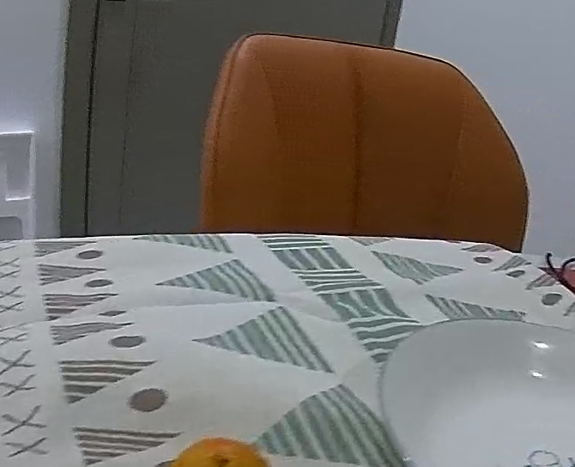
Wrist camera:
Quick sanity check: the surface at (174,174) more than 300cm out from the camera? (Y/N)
N
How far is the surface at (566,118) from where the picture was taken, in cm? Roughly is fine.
116cm
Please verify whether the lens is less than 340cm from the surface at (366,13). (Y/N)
Y
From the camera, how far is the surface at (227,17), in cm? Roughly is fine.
161cm
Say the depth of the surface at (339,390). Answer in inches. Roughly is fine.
13in
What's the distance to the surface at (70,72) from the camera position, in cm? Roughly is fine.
153cm
